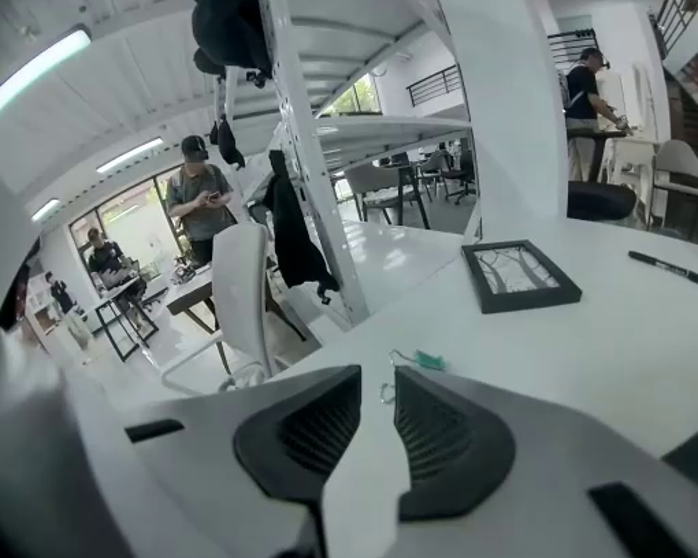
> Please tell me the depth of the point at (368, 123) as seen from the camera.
I'd estimate 0.309 m.
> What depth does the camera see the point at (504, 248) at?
0.262 m from the camera.
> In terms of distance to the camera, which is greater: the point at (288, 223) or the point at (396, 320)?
It's the point at (288, 223).
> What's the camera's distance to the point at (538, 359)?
Close to 0.119 m.
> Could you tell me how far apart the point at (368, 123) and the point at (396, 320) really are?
It comes to 0.337 m.
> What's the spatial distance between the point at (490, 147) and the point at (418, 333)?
Straight line: 0.503 m.
